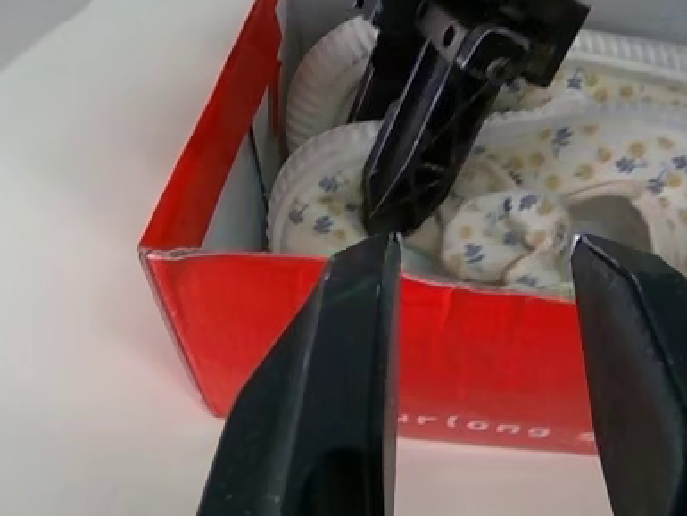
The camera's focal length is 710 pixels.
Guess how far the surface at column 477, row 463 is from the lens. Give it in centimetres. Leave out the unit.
18.2
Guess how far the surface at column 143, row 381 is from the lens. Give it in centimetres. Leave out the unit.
20.7
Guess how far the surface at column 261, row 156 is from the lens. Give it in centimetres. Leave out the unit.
22.6
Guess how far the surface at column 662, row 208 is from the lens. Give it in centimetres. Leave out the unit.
19.3
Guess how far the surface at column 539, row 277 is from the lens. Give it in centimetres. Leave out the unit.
18.9
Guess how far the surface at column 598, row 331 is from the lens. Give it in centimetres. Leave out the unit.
8.3
